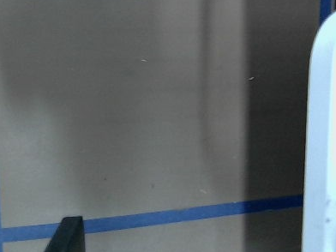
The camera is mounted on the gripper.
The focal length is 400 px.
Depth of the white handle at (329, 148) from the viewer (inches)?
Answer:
5.3
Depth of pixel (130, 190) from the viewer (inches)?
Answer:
10.9
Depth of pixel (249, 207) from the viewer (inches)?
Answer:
12.0
